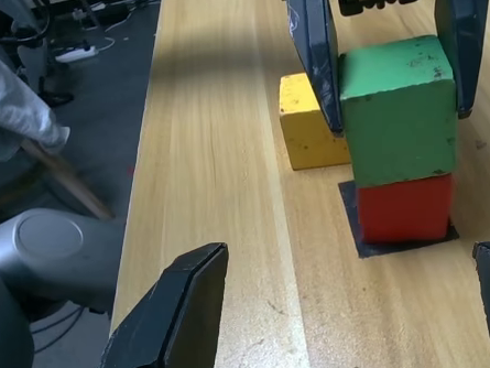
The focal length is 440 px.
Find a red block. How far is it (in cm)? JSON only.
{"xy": [406, 207], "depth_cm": 19.3}
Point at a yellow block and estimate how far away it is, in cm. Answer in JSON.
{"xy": [309, 125], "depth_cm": 23.2}
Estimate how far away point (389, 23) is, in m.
0.351
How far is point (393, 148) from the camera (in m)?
0.167
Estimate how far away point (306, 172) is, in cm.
25.3
